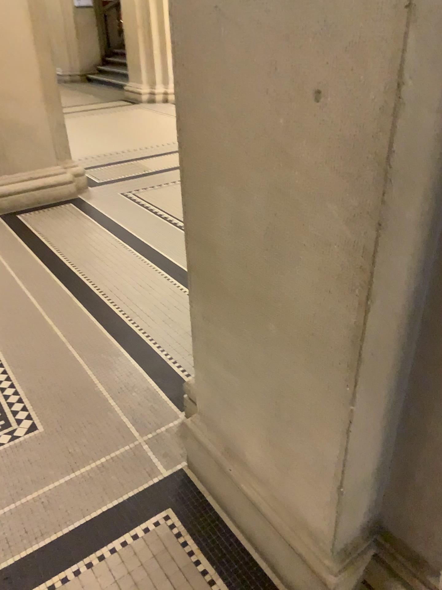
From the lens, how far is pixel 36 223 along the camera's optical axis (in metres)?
4.09

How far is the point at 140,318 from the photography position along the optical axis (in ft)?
8.93

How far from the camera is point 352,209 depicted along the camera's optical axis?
830 millimetres

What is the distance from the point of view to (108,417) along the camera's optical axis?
2070 mm

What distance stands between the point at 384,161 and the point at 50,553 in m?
1.52

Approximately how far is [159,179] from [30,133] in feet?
3.95

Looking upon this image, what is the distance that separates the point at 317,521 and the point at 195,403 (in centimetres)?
57

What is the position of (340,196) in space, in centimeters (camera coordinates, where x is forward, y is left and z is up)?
(84, -21, 16)

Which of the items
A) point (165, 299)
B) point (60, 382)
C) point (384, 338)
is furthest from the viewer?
point (165, 299)

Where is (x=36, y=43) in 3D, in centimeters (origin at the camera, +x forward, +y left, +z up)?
(400, 150, 200)

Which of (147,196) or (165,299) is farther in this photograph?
(147,196)

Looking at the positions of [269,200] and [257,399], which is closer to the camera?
[269,200]

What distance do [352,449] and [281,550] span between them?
491 millimetres

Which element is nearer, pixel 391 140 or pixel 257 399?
pixel 391 140

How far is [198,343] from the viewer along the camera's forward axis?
1488 millimetres

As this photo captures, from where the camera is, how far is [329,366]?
1.01m

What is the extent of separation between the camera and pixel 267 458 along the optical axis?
1362mm

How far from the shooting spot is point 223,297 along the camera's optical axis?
128 cm

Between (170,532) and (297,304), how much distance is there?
1.00m

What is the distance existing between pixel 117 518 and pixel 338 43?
1.55 metres

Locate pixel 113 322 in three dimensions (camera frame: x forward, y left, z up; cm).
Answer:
(272, 60, -19)

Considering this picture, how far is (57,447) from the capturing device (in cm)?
193

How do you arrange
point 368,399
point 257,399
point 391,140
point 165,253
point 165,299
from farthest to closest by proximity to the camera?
point 165,253
point 165,299
point 257,399
point 368,399
point 391,140
